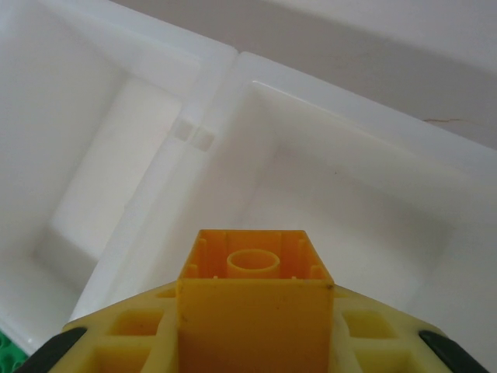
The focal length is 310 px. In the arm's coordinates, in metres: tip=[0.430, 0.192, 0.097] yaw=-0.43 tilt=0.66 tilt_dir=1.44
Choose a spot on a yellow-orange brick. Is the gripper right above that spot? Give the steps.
Yellow-orange brick: at (252, 284)
Spot straight below the gripper: (251, 295)
Gap right in the picture: about 0.008 m
Gap up in the picture: about 0.009 m
Picture right, in the arm's axes = (cos(yaw), sin(yaw)) = (cos(-0.43), sin(-0.43)) = (0.909, -0.417)
Picture up, in the arm's axes = (-sin(yaw), cos(yaw)) = (0.417, 0.909)
Move = gap right * picture right + gap up * picture up = 0.008 * (0.909, -0.417) + 0.009 * (0.417, 0.909) = (0.011, 0.005) m
New position = tip + move = (0.430, 0.192) + (0.011, 0.005) = (0.441, 0.197) m
Distance to move = sqrt(0.011^2 + 0.005^2) = 0.012 m
Lined up (within 0.02 m)? 0.012 < 0.02, so yes
